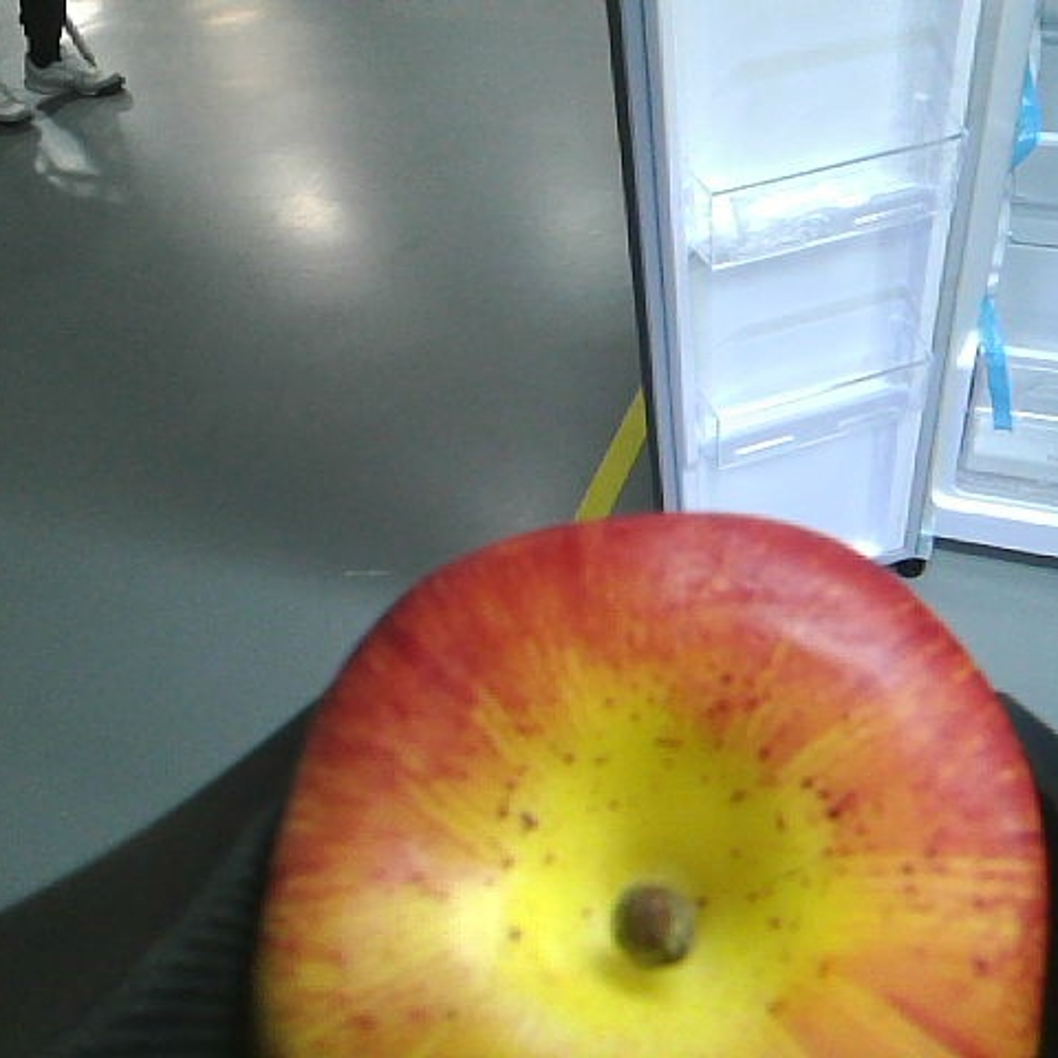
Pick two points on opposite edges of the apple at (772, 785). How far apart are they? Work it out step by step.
Physical span ≈ 5.8 cm
Opposite edges: (296, 785), (1032, 785)
Span in pixels = 1032 − 296 = 736 px
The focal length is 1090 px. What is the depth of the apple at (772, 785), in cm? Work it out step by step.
Distance = focal length × physical span / span in pixels = 1090 × 5.8 / 736 = 8.6 cm
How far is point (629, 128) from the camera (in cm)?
102.2
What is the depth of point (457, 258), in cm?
237.9
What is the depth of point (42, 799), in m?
1.477
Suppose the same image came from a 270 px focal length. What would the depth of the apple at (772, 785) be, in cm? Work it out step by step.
Distance = focal length × physical span / span in pixels = 270 × 5.8 / 736 = 2.1 cm
